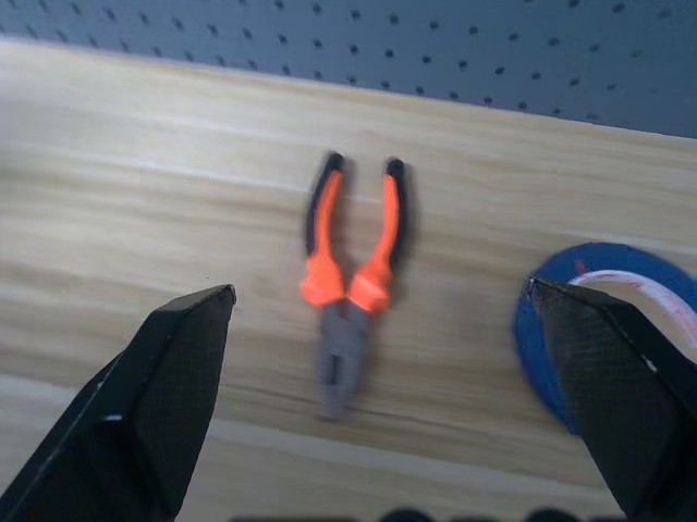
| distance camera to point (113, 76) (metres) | 0.311 |
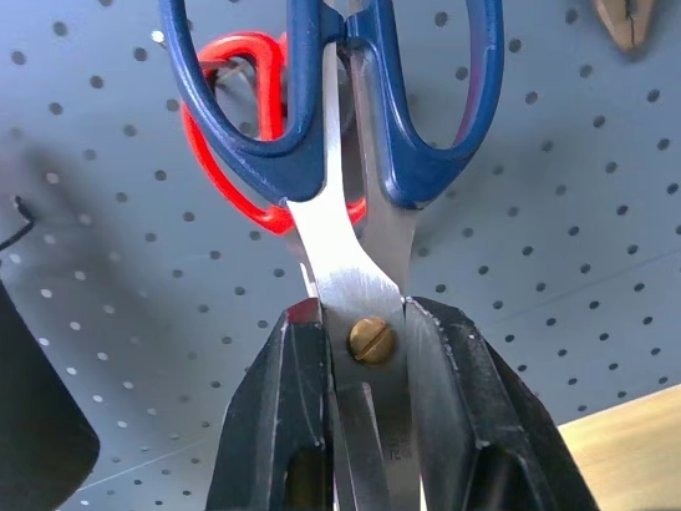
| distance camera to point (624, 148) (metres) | 0.254 |
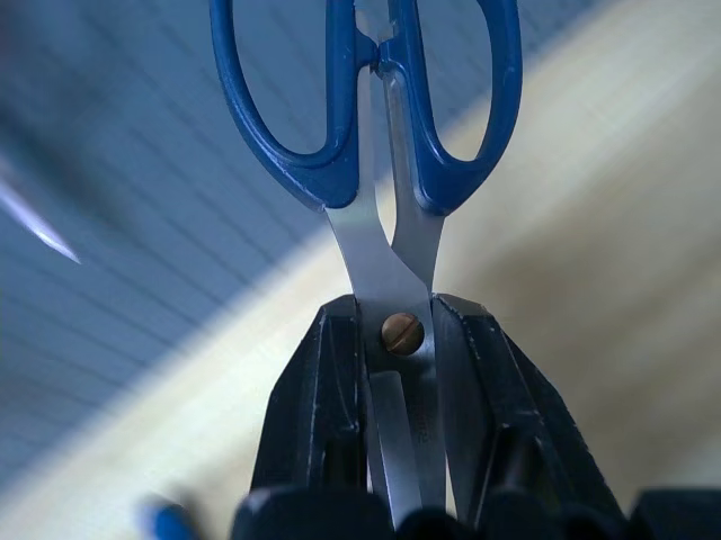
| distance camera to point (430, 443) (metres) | 0.094 |
